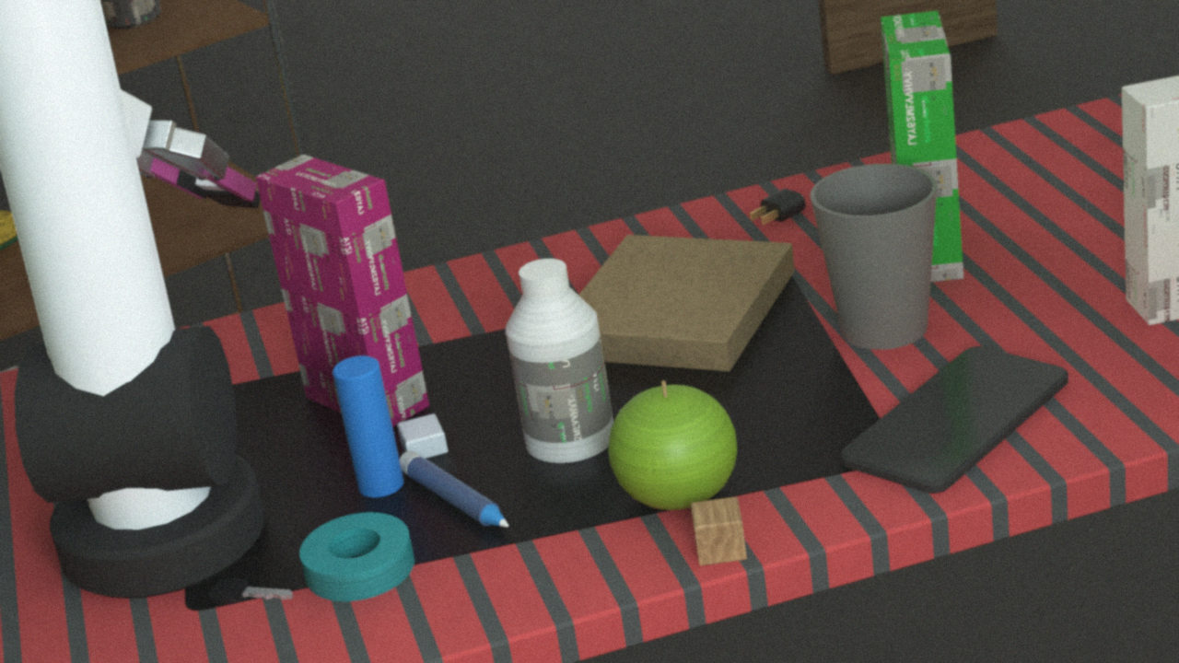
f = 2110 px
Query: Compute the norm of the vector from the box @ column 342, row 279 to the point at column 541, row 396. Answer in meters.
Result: 0.16 metres
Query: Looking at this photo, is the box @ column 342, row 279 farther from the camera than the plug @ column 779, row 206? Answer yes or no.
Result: No
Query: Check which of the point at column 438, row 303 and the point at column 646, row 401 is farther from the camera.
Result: The point at column 438, row 303
